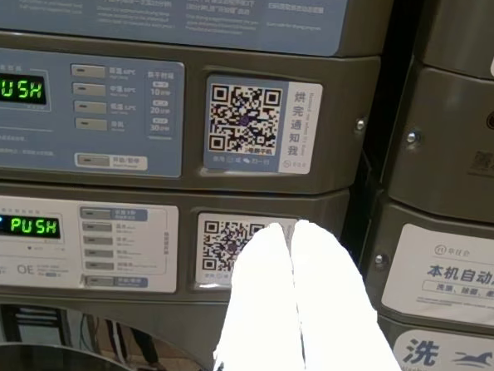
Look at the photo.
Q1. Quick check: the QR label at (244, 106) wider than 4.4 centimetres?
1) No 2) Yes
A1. 2

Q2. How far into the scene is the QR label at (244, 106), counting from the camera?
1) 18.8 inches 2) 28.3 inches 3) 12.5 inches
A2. 1

